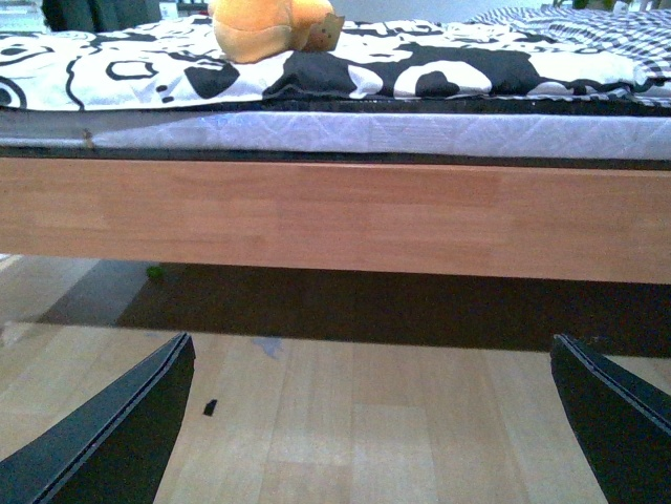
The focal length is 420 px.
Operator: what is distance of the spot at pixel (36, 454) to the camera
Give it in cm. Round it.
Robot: 6 cm.
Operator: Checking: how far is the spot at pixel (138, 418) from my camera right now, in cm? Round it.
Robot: 8 cm.
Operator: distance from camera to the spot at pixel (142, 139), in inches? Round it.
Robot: 23 in.
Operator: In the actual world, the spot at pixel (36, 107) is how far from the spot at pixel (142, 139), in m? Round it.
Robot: 0.15 m.
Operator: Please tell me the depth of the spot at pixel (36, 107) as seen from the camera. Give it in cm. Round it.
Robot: 56 cm.
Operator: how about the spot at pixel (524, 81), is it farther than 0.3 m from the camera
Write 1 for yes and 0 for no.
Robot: 1
